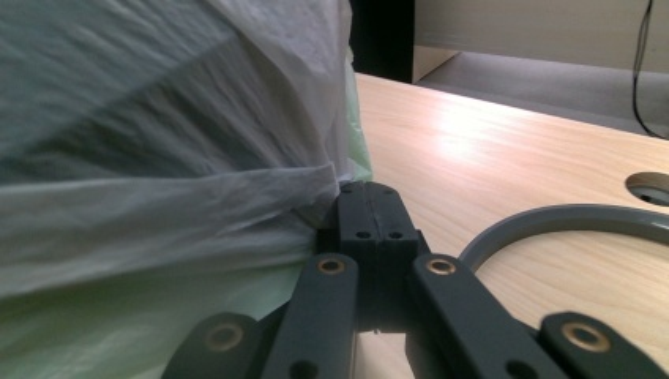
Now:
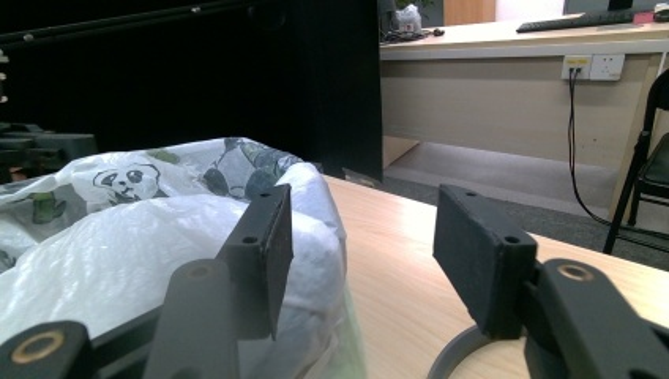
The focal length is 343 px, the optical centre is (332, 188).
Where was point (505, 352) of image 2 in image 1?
[547, 246]
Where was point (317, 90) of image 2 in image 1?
out of view
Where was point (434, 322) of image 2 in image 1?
[464, 215]
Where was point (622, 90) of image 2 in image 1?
out of view
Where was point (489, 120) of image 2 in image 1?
[541, 21]
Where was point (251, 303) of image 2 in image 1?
on the gripper
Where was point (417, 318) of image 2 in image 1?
[444, 210]
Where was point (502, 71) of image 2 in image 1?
out of view
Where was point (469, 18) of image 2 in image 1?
out of view
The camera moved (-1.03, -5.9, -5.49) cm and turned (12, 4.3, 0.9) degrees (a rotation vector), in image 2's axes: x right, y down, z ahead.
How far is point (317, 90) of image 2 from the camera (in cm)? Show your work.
In image 1: out of view, so can't triangulate
Estimated depth ≈ 166.5 cm
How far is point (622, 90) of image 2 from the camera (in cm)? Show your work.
In image 1: out of view, so can't triangulate
Estimated depth ≈ 117.8 cm
